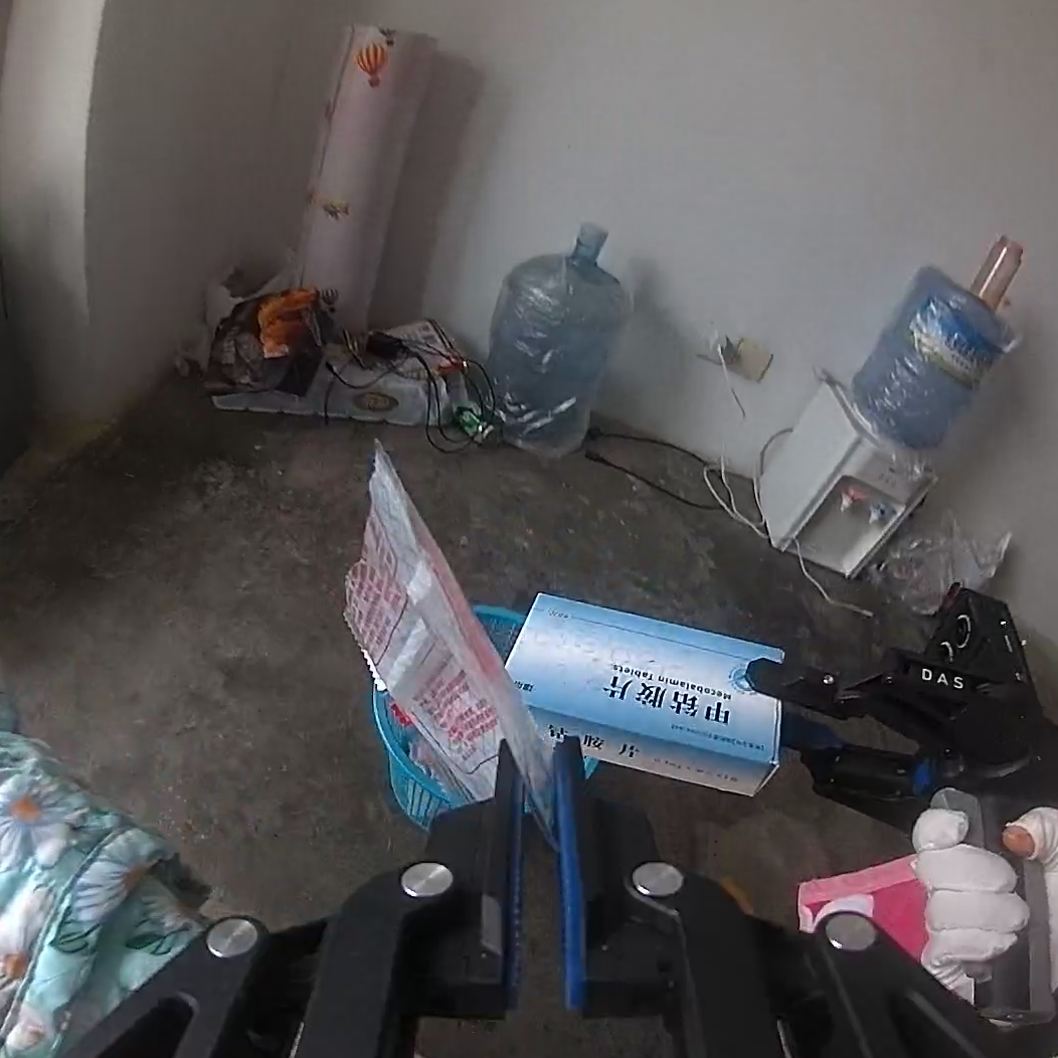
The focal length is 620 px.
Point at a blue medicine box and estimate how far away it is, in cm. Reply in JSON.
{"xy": [651, 690], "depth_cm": 29.3}
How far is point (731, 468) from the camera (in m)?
1.53
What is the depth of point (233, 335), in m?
1.00
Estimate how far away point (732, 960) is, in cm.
6.1
